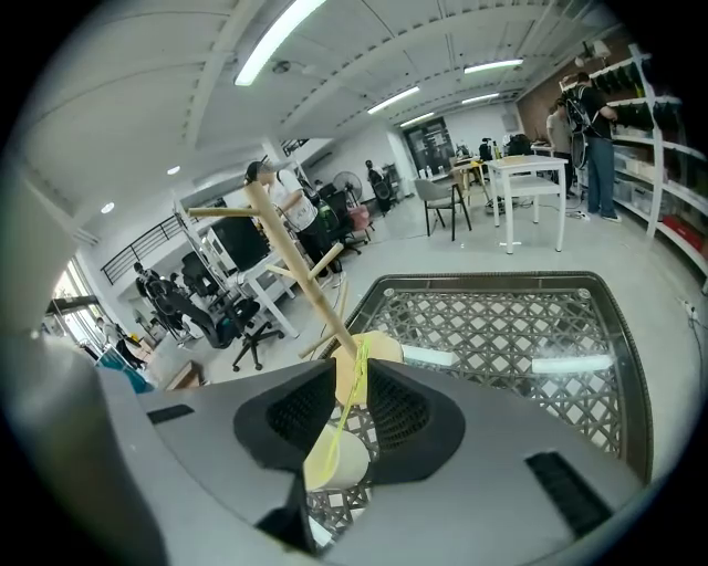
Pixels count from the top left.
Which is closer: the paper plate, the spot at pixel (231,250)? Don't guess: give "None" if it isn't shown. None
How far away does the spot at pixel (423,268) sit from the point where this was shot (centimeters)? It's about 159 centimeters away.
